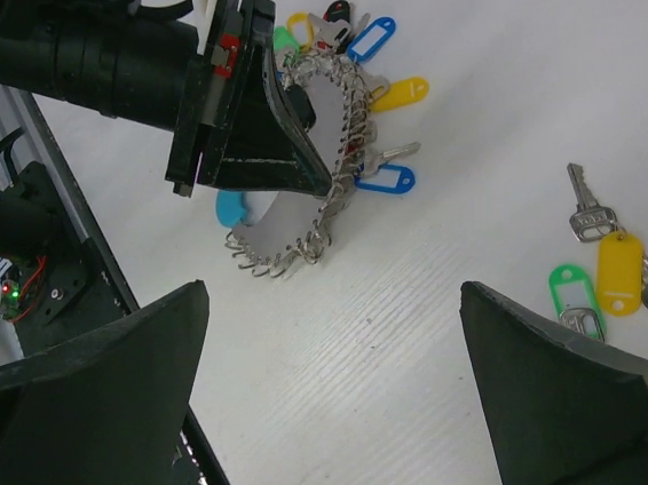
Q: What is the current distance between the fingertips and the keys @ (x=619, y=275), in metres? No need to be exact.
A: around 0.19 metres
